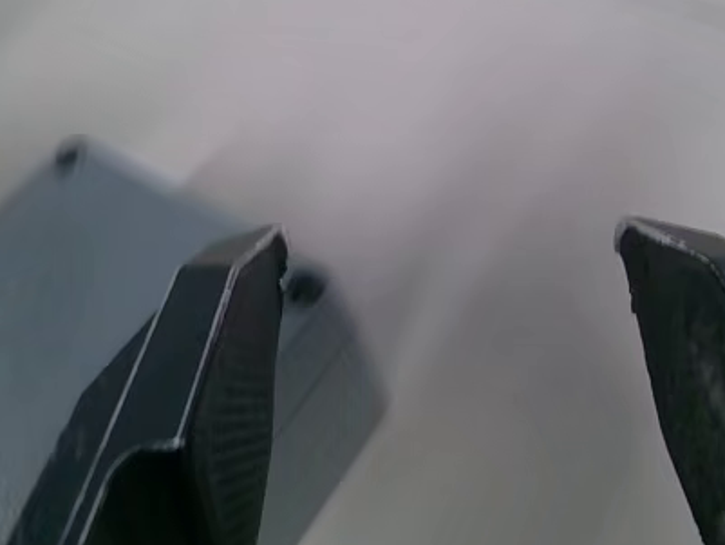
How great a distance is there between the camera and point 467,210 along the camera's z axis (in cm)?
18.3

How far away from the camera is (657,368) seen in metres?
0.088

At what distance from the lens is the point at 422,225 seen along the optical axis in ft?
0.605

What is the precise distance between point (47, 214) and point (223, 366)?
0.090 meters

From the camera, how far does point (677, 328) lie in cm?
8.1

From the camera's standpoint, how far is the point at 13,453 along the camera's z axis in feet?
0.386

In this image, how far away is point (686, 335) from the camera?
0.078 meters

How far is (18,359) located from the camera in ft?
0.412

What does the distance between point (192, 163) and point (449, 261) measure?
8.9cm

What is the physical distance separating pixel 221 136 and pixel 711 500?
0.591 ft

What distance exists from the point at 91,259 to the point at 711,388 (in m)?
0.106

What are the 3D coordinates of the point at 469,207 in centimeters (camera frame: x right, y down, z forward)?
(2.8, -1.7, 18.3)

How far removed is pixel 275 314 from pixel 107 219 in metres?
0.045

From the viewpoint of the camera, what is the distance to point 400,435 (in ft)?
0.504

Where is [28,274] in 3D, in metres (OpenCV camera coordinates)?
(-0.062, 0.000, 0.135)

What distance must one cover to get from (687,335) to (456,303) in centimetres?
9.2

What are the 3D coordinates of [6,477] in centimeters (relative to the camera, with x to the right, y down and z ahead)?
(-5.6, 3.2, 11.6)

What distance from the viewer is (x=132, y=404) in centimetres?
6.4
